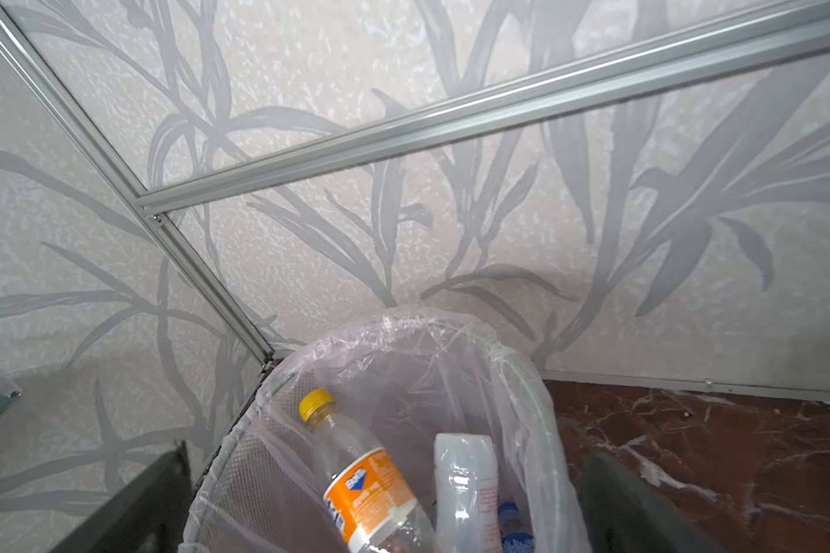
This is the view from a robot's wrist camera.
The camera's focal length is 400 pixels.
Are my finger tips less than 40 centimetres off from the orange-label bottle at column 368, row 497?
Yes.
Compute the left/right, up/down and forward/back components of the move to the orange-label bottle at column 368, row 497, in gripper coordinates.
Left: 0.6 centimetres, down: 20.5 centimetres, forward: 12.5 centimetres.
